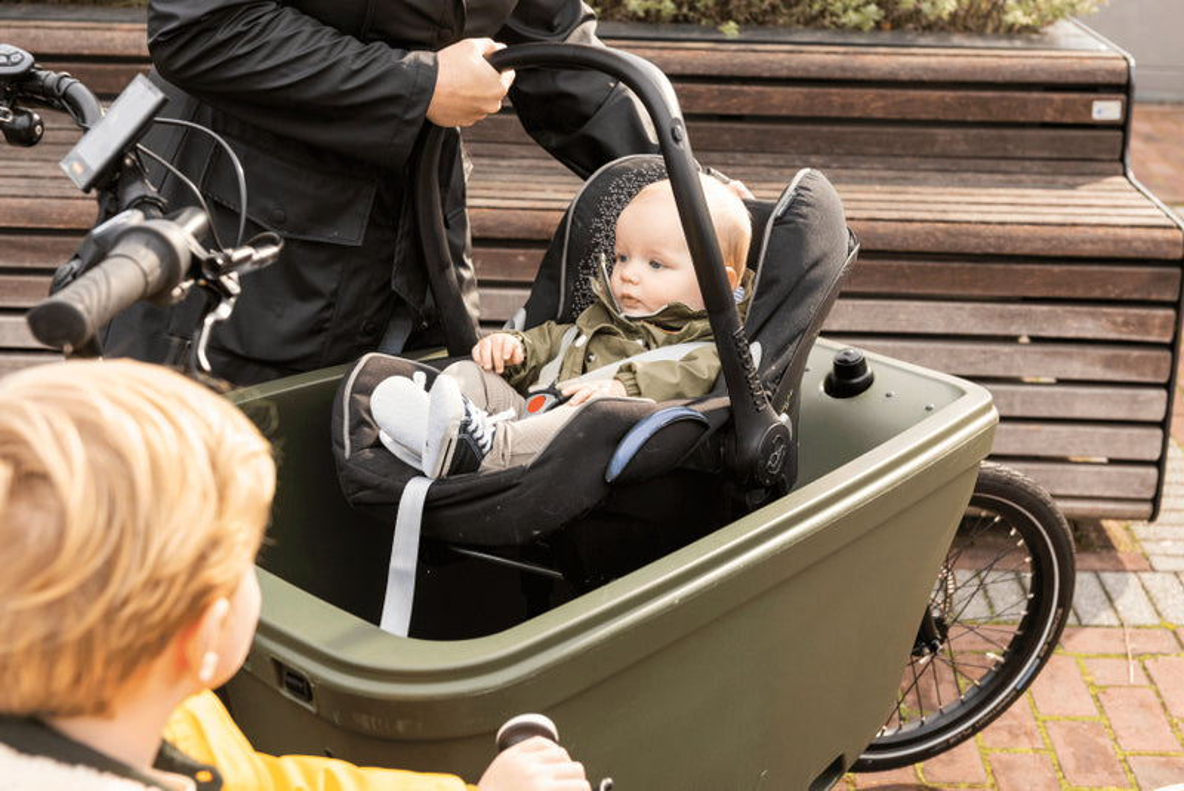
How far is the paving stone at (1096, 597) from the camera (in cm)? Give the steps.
Endpoints: (1094, 572), (1094, 626)
Physical span: about 13.9 cm
Apparent span = 626 - 572 = 54 px
Focal length: about 1270 px
Distance from the camera = focal length * physical span / apparent span = 1270 * 13.9 / 54 = 326.9 cm
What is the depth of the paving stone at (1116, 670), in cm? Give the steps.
Endpoints: (1086, 672), (1144, 671)
Physical span: about 13.9 cm
Apparent span = sqrt((1144 - 1086)^2 + (672 - 671)^2) = 58 px
Distance from the camera = focal length * physical span / apparent span = 1270 * 13.9 / 58 = 304.4 cm
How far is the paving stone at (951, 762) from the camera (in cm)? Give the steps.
Endpoints: (923, 777), (979, 749)
Physical span: about 13.4 cm
Apparent span = sqrt((979 - 923)^2 + (777 - 749)^2) = 63 px
Distance from the camera = focal length * physical span / apparent span = 1270 * 13.4 / 63 = 270.1 cm
